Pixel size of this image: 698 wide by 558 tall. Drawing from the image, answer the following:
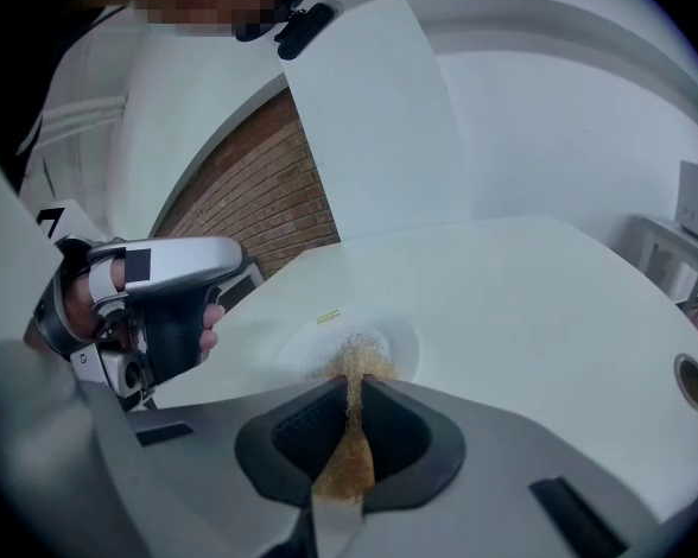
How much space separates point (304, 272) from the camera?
17.40 inches

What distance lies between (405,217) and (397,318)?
0.369m

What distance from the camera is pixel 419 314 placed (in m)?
0.204

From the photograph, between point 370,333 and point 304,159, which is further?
point 304,159

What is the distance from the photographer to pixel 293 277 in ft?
1.438

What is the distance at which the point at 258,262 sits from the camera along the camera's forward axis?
1.075 m

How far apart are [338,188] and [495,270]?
451 mm

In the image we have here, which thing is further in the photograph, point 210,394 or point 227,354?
point 227,354

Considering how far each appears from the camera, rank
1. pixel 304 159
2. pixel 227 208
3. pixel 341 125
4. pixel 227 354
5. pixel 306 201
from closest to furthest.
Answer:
pixel 227 354 → pixel 341 125 → pixel 304 159 → pixel 306 201 → pixel 227 208

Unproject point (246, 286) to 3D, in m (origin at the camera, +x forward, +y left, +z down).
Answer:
(1.155, 0.711, 0.049)

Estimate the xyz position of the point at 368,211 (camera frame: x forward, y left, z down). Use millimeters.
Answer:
(505, -56, -196)

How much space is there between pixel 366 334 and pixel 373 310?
0.037 metres

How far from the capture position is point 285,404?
0.065m

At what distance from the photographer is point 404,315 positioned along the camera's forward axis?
0.211 m

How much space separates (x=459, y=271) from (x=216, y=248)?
29.2 cm

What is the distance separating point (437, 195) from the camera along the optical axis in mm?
414

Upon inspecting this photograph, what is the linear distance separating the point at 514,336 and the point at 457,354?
62mm

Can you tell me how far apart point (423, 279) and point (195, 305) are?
27.2cm

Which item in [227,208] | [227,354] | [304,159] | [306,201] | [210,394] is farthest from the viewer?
[227,208]

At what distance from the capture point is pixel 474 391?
10.9 cm

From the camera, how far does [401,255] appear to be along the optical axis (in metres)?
0.354

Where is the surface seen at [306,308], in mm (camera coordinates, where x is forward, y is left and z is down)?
(292, 70, 48)

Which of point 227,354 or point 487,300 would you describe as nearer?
point 487,300
